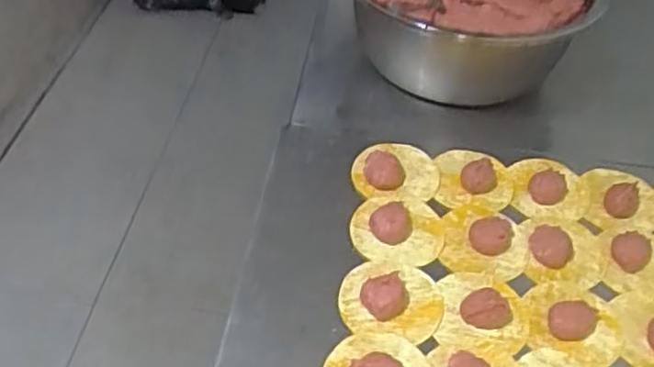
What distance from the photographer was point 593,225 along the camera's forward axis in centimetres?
63.5

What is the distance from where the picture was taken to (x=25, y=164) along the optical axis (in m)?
1.779

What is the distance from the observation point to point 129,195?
171.8 centimetres

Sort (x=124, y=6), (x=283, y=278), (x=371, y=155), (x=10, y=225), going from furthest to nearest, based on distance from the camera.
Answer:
(x=124, y=6) > (x=10, y=225) > (x=371, y=155) > (x=283, y=278)

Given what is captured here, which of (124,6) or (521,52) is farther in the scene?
(124,6)

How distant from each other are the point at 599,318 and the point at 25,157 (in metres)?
1.590

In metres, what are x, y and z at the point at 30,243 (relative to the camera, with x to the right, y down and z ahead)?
(-0.697, 0.142, 1.630)

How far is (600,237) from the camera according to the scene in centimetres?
62.4

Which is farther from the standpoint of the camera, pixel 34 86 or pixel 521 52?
pixel 34 86

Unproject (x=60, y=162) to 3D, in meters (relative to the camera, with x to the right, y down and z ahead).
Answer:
(-0.683, -0.053, 1.774)

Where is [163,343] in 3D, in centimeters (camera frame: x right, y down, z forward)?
(-33.8, 33.3, 143.8)

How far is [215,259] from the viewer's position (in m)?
1.659

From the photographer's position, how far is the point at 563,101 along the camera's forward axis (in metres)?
0.890

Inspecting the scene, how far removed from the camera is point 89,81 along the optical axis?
6.058ft

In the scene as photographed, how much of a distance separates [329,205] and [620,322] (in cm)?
26.6

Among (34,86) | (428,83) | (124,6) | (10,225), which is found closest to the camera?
(428,83)

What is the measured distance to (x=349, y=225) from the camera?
24.44 inches

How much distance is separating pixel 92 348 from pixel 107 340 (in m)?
0.033

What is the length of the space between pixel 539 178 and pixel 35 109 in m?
1.536

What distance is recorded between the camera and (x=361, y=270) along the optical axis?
586 mm

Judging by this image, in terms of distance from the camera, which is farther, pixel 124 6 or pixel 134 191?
pixel 124 6

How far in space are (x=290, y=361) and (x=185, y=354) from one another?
954 millimetres

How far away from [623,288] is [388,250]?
0.660 feet
